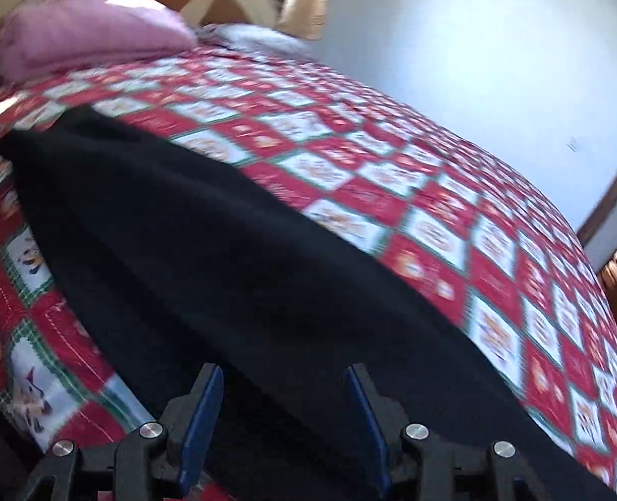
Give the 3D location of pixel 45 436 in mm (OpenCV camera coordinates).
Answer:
(-141, 96, 97)

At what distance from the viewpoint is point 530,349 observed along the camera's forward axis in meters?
0.257

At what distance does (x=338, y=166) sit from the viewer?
1.339 feet

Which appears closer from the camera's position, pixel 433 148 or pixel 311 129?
pixel 311 129

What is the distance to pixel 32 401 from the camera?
0.348ft

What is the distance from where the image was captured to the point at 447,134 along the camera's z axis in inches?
42.17

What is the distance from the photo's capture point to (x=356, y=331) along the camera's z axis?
182 millimetres

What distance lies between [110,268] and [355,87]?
1214mm

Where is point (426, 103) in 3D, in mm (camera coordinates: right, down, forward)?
(898, -1124, 2028)

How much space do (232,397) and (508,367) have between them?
0.237 m

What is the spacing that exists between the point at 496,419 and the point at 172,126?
0.441m

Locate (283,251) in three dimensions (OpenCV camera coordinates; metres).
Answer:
(-0.016, 0.000, 0.197)

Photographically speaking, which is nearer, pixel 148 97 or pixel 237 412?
pixel 237 412

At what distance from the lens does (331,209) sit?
310mm

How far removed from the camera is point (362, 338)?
0.180 metres

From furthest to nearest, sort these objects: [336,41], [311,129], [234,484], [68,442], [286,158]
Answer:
[336,41] → [311,129] → [286,158] → [234,484] → [68,442]

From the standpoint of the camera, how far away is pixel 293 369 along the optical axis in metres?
0.157

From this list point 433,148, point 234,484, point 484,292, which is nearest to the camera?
point 234,484

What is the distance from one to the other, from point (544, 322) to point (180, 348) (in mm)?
416

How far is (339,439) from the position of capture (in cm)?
13.6

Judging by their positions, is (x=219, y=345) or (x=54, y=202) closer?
(x=219, y=345)

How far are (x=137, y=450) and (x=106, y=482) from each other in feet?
0.048

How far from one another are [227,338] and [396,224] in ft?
0.764
